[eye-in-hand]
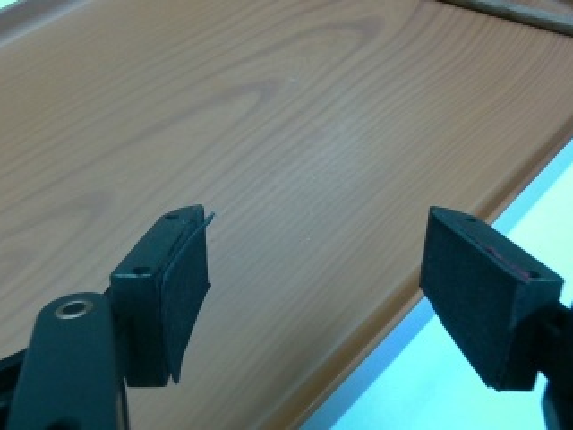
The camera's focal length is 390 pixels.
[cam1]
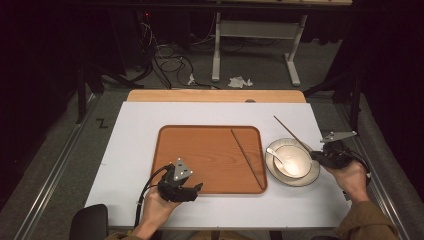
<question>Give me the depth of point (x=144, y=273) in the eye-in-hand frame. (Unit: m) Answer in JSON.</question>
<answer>{"estimate_m": 0.071}</answer>
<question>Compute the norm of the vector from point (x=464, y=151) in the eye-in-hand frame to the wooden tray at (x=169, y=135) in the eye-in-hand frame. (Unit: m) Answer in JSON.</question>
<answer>{"estimate_m": 0.142}</answer>
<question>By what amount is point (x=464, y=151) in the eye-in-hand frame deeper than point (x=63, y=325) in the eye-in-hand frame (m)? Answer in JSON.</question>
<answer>{"estimate_m": 0.121}</answer>
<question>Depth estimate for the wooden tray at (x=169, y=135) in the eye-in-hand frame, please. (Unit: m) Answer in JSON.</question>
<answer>{"estimate_m": 0.191}</answer>
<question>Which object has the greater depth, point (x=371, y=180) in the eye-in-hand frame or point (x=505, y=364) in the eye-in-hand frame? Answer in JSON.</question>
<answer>{"estimate": "point (x=371, y=180) in the eye-in-hand frame"}</answer>
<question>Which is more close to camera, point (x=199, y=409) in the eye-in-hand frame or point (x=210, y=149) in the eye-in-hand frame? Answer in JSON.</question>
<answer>{"estimate": "point (x=199, y=409) in the eye-in-hand frame"}</answer>
